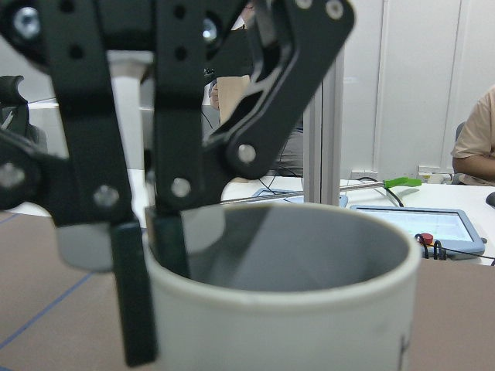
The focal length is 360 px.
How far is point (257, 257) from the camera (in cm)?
15.3
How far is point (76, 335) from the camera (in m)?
0.512
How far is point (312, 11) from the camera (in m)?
0.106
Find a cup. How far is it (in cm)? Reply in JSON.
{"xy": [303, 286], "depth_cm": 15.4}
